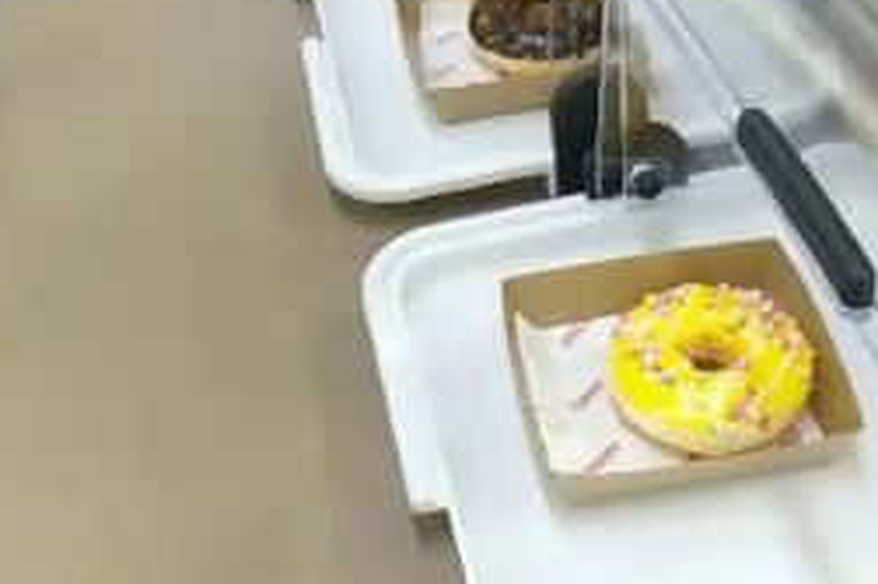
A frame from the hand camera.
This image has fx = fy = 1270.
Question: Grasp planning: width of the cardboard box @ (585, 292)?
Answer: Around 147 mm across.

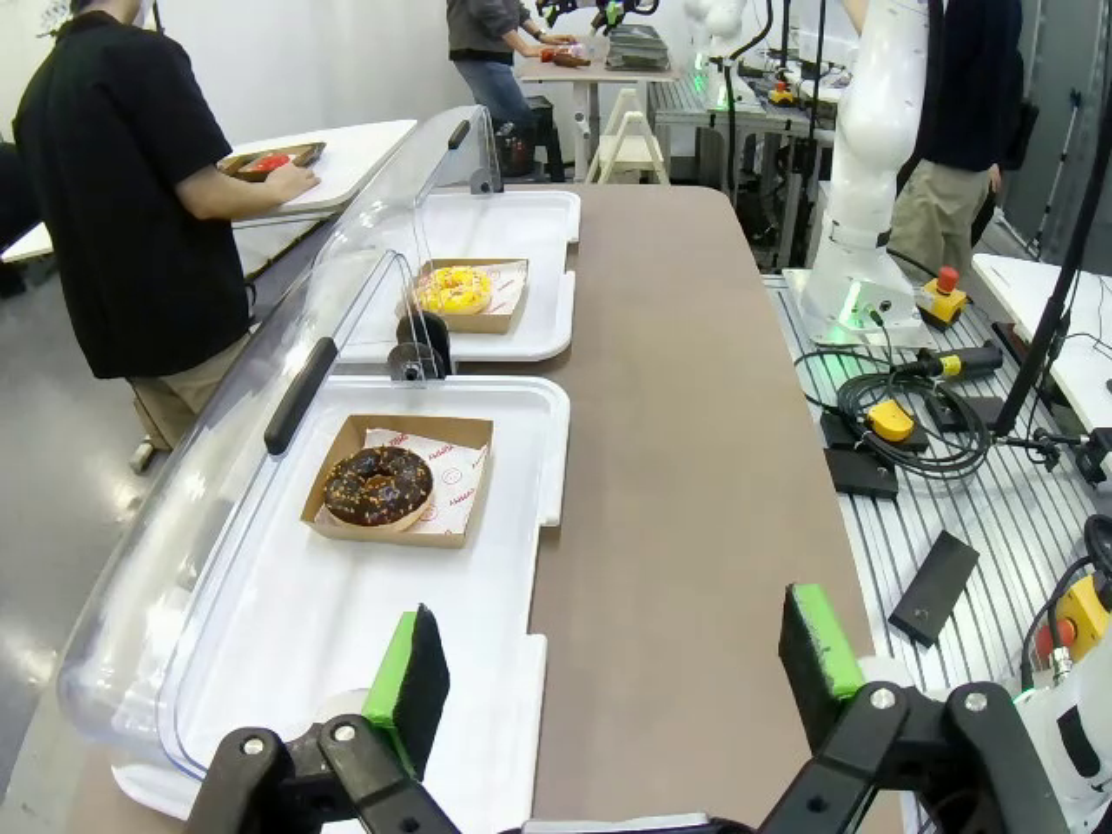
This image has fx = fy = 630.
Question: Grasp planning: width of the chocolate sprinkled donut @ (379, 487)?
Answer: Around 90 mm across.

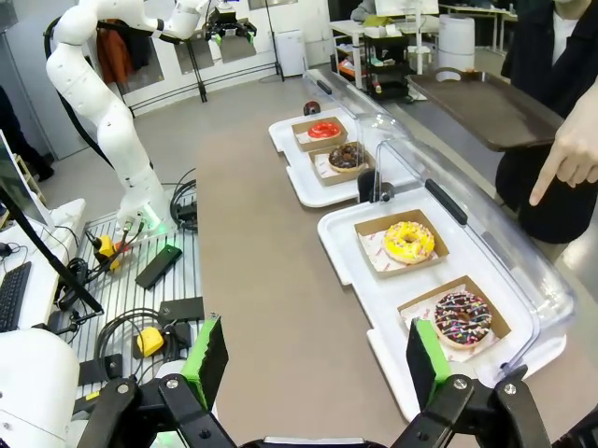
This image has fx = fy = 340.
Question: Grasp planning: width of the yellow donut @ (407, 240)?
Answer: Around 95 mm across.

